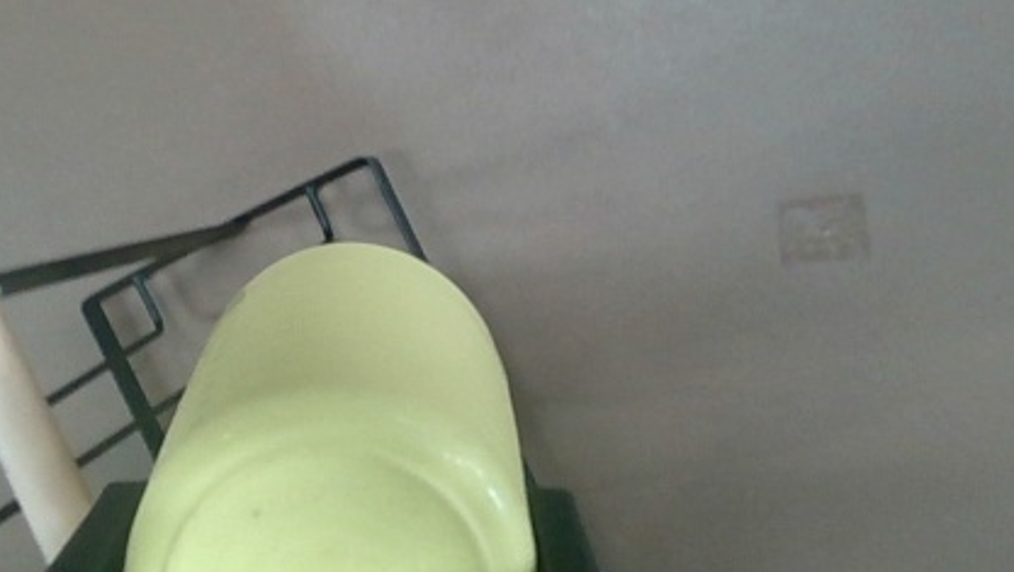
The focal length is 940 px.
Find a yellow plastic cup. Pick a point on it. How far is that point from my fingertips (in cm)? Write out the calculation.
Where the fingertips would meet: pixel (345, 531), depth ≈ 16.4 cm
Yellow plastic cup: pixel (334, 551), depth ≈ 12.8 cm
Ahead = object depth - fingertip depth = 12.8 - 16.4 = -3.6 cm
Right of the fingertips ≈ 0.1 cm
Down from the fingertips ≈ -1.0 cm
Total distance = √(ahead² + right² + down²) = √((-3.6)² + 0.1² + (-1.0)²) = 3.7 cm
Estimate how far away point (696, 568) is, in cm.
34.2
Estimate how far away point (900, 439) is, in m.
0.327
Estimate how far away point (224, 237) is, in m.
0.368
